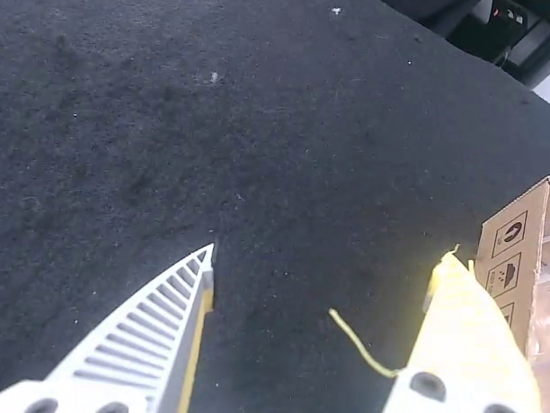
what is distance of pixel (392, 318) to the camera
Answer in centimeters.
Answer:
Around 20.8 cm.
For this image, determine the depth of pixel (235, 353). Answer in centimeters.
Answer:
Somewhere near 17.6 cm.
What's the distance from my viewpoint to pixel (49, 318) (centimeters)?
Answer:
About 16.1 cm from the camera.
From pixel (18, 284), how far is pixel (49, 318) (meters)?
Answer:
Roughly 0.020 m in a straight line.
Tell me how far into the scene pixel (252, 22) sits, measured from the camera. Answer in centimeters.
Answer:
It's about 29.6 cm away.
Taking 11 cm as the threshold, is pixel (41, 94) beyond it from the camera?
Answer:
Yep.
